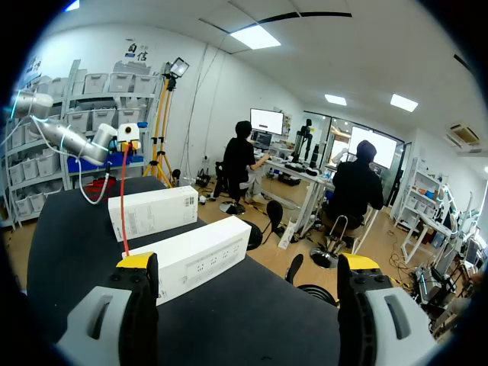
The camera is 32.1 cm above the table.
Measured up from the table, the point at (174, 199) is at 9.9 cm.
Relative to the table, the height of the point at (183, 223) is 0.0 cm.
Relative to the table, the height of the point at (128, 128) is 28.2 cm.
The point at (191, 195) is 10.0 cm above the table.
